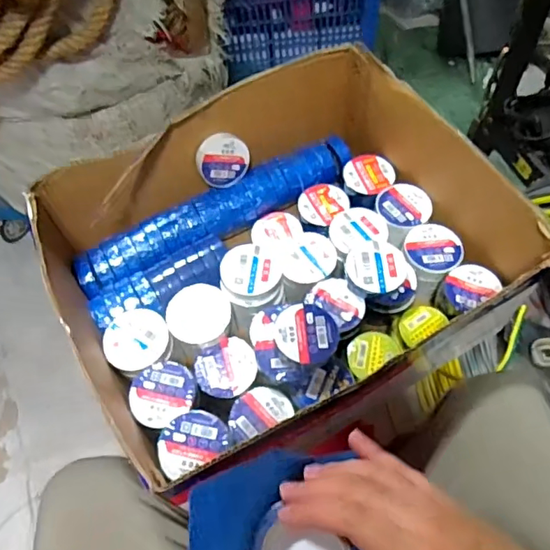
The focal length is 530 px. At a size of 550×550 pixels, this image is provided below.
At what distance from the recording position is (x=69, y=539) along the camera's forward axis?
1.618 ft

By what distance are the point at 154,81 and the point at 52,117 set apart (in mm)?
177

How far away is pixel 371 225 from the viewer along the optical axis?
0.64 metres

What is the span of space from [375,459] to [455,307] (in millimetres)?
300

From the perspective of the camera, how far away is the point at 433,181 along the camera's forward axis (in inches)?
25.08

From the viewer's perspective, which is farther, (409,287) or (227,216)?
(227,216)

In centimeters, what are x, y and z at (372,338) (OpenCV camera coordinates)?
(10.5, 6.9, 57.3)

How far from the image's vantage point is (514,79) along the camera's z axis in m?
0.77

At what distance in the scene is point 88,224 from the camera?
60.0 cm

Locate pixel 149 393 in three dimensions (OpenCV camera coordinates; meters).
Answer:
(-0.127, 0.119, 0.533)

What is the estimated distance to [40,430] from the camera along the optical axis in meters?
1.08

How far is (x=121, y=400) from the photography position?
0.51 m

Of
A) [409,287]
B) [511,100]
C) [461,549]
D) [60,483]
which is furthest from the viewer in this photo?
[511,100]

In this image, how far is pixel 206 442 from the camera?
491mm

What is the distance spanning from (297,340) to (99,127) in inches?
23.25

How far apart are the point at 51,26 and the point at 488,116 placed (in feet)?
2.20

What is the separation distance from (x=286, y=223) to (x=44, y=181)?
11.36 inches

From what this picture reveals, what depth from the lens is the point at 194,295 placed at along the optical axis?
587 millimetres

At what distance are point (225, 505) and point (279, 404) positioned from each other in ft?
0.73

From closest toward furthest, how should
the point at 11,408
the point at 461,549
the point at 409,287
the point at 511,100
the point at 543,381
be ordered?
1. the point at 461,549
2. the point at 409,287
3. the point at 511,100
4. the point at 543,381
5. the point at 11,408

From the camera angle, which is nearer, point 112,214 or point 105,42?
point 112,214

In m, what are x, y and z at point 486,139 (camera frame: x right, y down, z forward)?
(0.347, -0.222, 0.873)

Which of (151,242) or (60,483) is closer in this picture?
(60,483)
